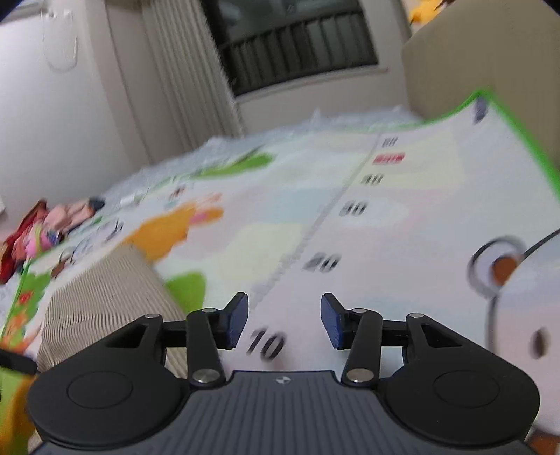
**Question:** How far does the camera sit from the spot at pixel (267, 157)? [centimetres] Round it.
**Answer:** ~64cm.

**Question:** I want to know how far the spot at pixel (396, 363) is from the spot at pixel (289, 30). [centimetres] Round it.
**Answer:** ~229cm.

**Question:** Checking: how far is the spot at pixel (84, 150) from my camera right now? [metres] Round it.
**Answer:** ~1.34m.

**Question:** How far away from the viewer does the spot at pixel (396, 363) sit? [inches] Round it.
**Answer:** ~5in.

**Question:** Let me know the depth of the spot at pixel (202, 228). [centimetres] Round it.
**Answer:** ~37cm.

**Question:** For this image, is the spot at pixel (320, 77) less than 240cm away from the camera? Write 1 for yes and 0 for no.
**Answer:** 1

